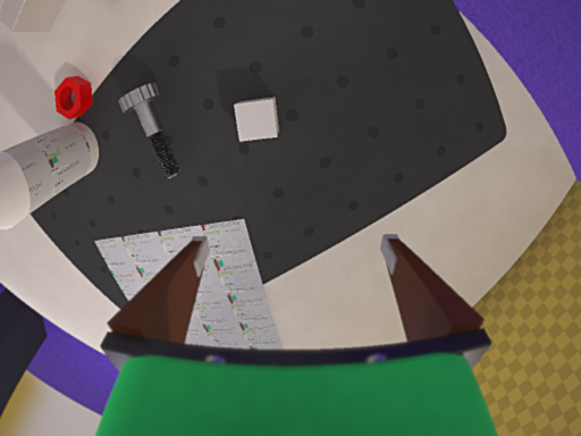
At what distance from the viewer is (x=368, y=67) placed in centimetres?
20.8

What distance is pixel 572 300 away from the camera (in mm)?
218

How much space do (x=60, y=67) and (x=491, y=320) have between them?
66.6 centimetres

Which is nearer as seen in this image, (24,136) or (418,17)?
(418,17)

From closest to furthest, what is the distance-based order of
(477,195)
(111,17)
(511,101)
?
(111,17) < (511,101) < (477,195)

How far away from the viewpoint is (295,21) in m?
0.19

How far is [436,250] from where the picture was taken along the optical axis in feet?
0.98

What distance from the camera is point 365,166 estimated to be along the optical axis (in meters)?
0.25

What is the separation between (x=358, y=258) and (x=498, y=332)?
0.27 m

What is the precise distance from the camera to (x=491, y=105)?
8.45 inches

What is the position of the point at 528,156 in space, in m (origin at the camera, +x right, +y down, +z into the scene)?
(0.284, -0.074, 0.238)

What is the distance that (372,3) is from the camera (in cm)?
17.9

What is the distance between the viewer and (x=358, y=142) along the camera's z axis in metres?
0.24

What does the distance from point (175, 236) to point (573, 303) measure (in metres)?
0.52

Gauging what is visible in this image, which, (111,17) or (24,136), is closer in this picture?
(111,17)

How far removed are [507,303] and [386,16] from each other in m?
0.42

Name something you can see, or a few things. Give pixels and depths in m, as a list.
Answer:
- nut [66, 97]: 0.202 m
- bolt [151, 124]: 0.207 m
- bottle [43, 169]: 0.163 m
- block [257, 119]: 0.203 m

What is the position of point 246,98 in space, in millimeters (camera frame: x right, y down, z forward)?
(-38, -104, 223)
